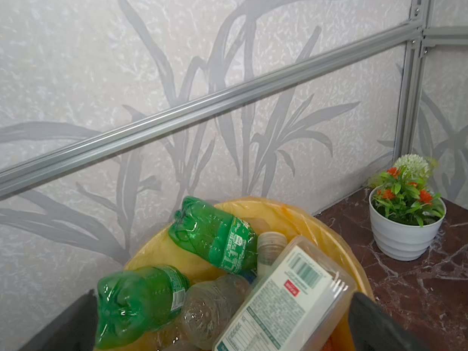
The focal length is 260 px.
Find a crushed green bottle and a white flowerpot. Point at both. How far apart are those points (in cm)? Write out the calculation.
Crushed green bottle: pixel (207, 231), depth ≈ 32.6 cm
White flowerpot: pixel (404, 242), depth ≈ 50.5 cm
Difference across the image ≈ 38.6 cm
Depth difference = 50.5 - 32.6 = 17.9 cm
Total distance = √(difference across the image² + depth difference²) = √(38.6² + 17.9²) = 42.5 cm
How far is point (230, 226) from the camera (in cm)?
33.1
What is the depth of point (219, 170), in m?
0.576
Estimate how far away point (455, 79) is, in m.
0.595
